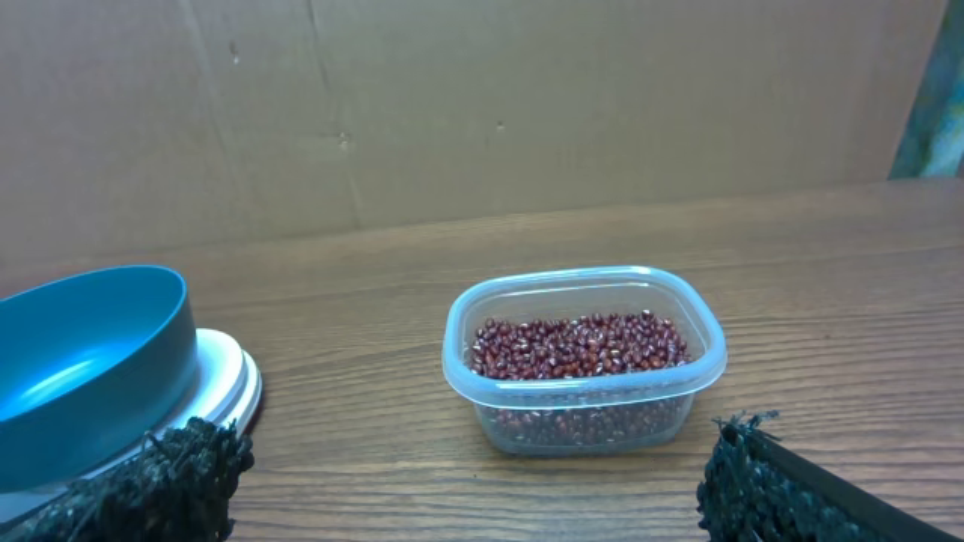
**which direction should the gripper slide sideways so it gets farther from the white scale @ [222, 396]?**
right

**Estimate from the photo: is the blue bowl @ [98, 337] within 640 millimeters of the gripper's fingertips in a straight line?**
yes

